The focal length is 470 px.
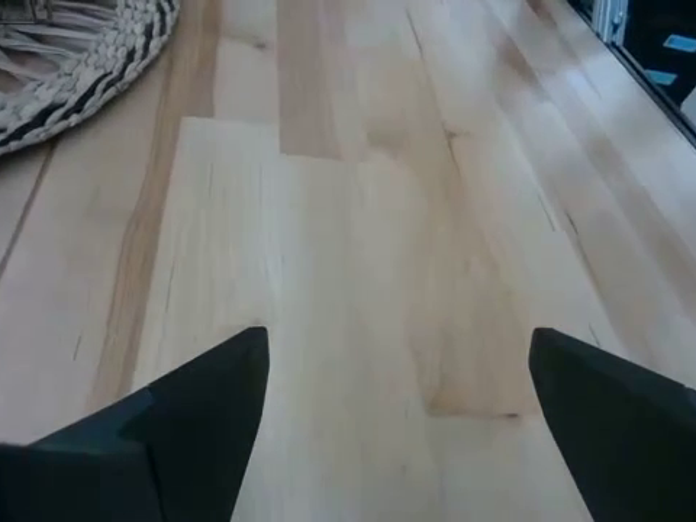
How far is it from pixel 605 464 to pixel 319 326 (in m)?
0.099

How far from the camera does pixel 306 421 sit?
13.9cm

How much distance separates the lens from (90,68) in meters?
0.210

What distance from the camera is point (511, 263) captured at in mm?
199

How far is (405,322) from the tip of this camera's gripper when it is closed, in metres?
0.060

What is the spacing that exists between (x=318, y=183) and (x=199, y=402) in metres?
0.146

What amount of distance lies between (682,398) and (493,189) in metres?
0.171

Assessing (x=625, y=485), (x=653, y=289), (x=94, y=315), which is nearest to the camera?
(x=625, y=485)

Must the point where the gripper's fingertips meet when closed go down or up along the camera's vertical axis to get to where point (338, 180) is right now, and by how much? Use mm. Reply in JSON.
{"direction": "up", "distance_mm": 56}

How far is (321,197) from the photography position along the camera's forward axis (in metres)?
0.200

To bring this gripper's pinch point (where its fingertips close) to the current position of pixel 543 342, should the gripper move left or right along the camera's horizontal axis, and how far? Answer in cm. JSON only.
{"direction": "right", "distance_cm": 2.9}

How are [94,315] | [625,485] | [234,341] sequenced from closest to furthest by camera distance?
[625,485] < [234,341] < [94,315]

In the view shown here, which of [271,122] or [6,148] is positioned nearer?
[6,148]

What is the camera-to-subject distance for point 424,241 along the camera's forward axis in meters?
0.197

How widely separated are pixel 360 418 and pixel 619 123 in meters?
0.275

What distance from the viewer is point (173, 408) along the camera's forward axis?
0.221 feet

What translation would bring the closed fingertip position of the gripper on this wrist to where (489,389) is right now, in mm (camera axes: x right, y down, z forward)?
(36, 24, 50)

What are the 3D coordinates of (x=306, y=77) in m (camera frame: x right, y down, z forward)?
(-0.022, -0.100, 0.257)

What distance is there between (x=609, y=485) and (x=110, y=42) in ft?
0.858

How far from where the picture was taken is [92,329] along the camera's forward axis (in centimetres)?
14.3

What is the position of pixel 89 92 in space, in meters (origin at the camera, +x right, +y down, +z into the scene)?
(-0.109, -0.071, 0.200)

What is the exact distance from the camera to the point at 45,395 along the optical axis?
0.422 ft

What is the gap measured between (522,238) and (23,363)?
192 millimetres

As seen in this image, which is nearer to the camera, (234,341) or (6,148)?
(234,341)

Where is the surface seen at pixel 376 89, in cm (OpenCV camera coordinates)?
(1.6, -9.7, 26.5)

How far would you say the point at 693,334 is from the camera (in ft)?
0.644

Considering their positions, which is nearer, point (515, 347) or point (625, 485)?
point (625, 485)
